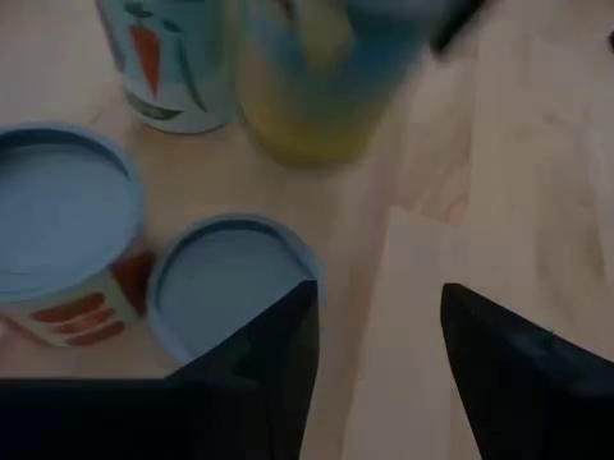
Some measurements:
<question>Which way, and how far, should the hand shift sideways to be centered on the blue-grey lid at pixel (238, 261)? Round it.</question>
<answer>Left: 0.06 m.</answer>
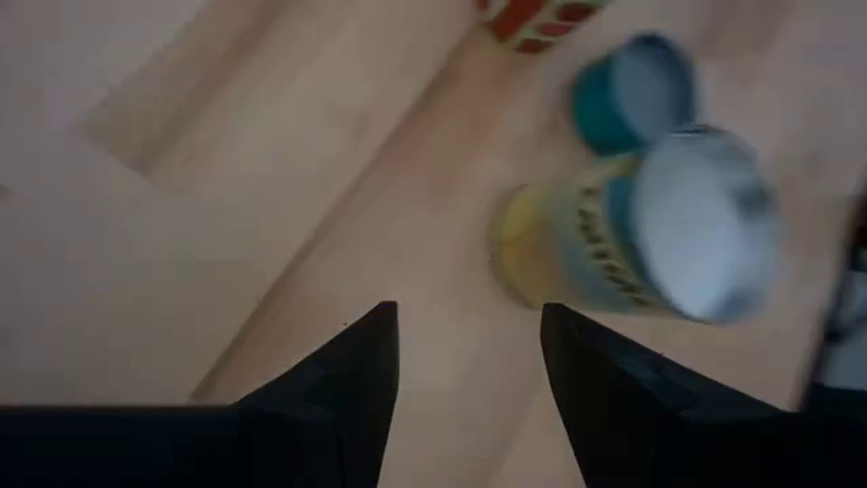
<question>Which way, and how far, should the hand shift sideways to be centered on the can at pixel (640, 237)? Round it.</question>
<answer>Right: 0.05 m.</answer>
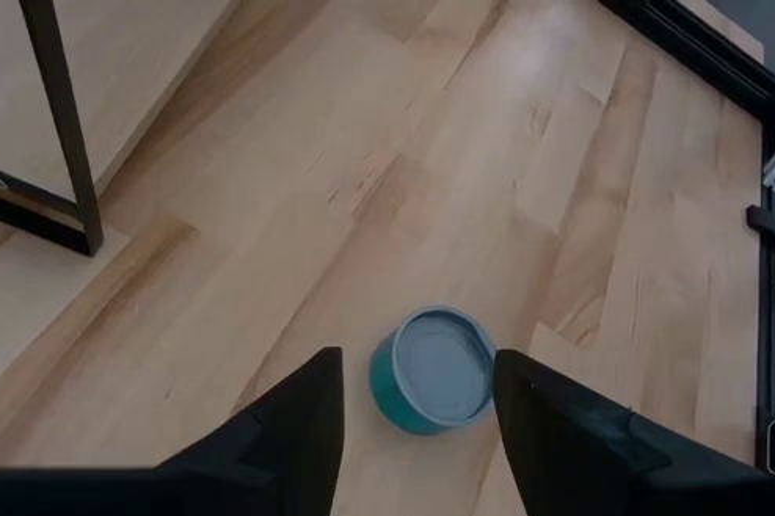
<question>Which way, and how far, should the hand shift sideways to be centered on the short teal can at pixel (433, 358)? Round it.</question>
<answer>Right: 0.02 m.</answer>
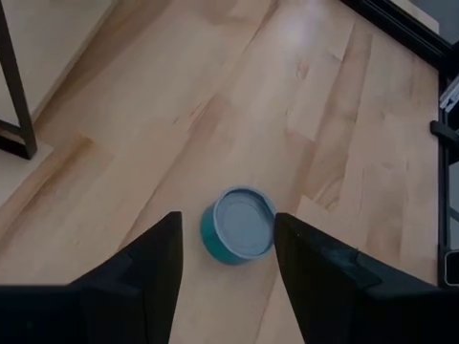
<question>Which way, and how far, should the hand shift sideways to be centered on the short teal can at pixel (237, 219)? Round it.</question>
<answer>Right: 0.02 m.</answer>
